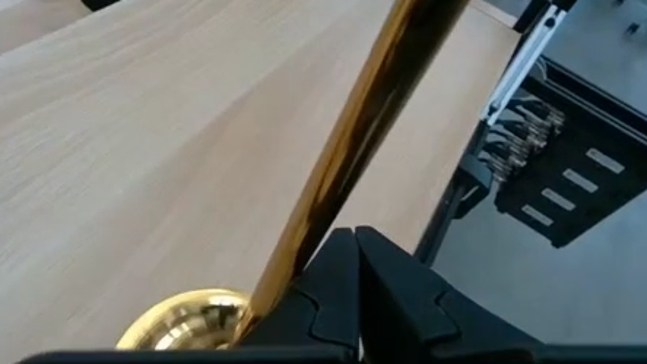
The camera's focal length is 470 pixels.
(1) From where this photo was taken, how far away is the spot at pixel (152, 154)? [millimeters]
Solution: 194
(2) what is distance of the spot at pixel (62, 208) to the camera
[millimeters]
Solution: 166
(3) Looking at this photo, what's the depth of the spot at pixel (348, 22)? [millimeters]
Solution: 301
